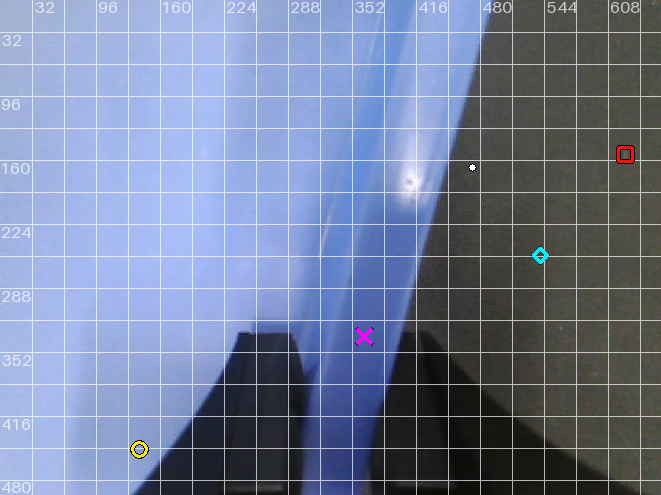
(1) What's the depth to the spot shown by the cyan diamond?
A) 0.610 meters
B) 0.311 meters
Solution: B)
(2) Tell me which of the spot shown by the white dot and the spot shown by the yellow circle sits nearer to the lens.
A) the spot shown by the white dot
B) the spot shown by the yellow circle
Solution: B)
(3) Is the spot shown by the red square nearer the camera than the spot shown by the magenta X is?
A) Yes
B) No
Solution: B)
